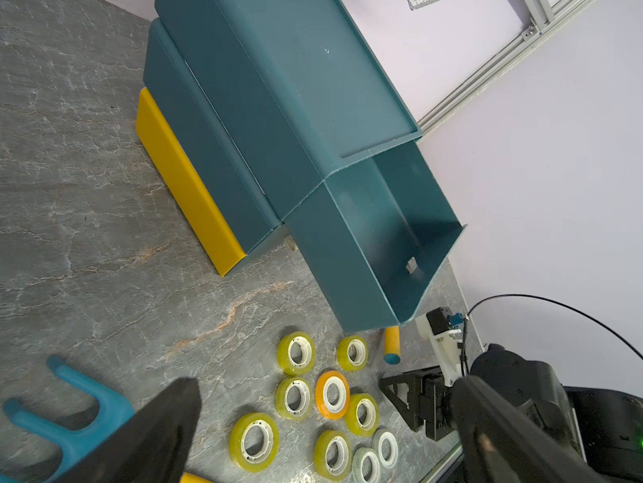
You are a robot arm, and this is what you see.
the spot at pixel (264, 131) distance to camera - 20 centimeters
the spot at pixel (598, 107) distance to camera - 57 centimeters
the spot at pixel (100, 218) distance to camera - 29 centimeters
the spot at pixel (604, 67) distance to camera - 57 centimeters
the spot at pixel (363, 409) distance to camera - 39 centimeters
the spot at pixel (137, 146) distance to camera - 34 centimeters
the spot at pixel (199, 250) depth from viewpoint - 34 centimeters
